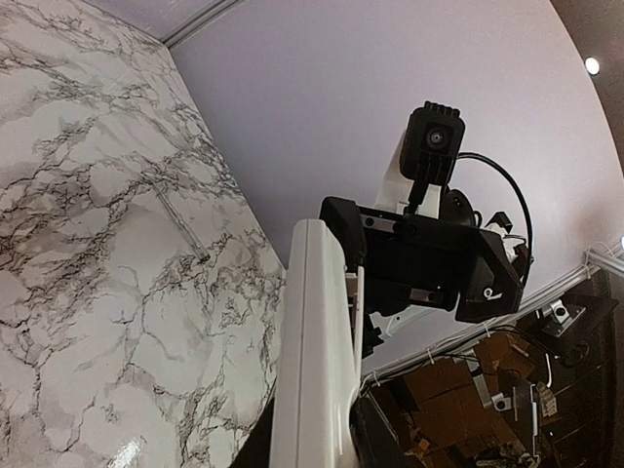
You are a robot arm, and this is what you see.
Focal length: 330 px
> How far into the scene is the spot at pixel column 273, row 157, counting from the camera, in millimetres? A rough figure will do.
724
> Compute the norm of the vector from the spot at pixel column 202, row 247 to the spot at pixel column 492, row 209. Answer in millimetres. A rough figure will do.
632
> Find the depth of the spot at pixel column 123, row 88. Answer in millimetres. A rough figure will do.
407
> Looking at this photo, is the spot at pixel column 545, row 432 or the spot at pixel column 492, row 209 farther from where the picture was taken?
spot at pixel column 545, row 432
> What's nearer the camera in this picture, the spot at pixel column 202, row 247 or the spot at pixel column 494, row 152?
spot at pixel column 202, row 247
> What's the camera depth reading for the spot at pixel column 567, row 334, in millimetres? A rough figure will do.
640
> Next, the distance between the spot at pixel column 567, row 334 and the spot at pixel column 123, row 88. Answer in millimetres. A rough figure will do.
1064
